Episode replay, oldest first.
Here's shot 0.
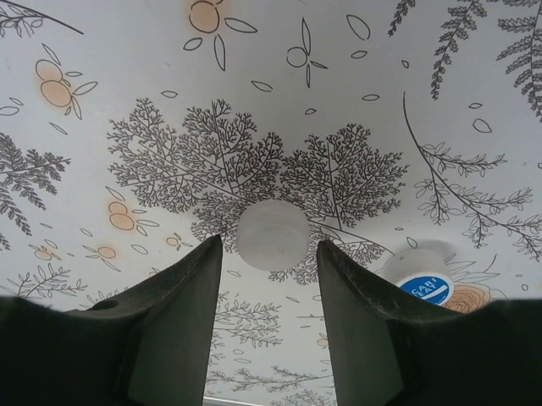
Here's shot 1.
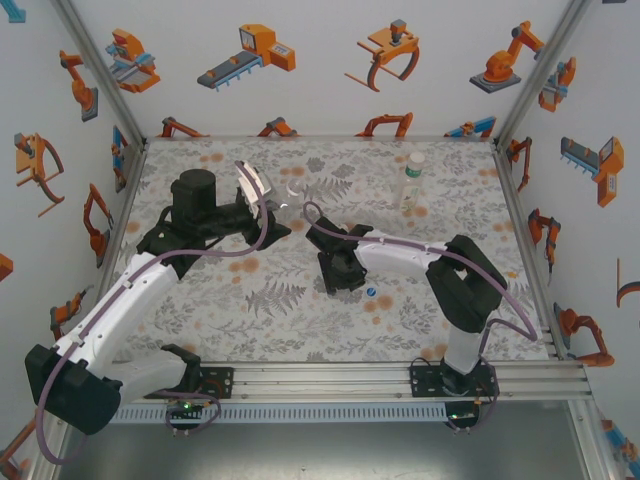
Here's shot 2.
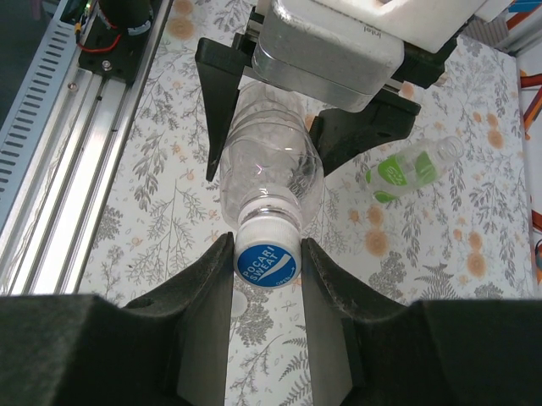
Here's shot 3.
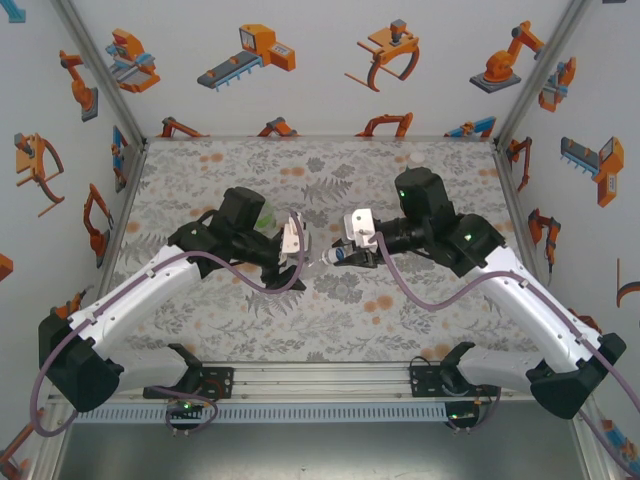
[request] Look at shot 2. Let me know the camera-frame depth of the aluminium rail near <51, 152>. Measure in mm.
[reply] 399 mm.
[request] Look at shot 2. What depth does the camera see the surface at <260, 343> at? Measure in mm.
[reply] 418 mm.
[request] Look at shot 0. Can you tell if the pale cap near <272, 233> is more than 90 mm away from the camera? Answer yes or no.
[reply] Yes.
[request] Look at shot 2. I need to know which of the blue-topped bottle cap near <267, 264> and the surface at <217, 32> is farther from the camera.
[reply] The surface at <217, 32>.
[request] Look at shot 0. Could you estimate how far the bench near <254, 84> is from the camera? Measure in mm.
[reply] 115 mm.
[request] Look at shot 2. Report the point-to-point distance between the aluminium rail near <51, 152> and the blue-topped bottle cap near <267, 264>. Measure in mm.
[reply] 383 mm.
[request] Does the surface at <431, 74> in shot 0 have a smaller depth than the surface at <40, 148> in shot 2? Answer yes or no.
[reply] Yes.
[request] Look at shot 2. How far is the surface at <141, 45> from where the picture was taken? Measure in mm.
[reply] 459 mm.
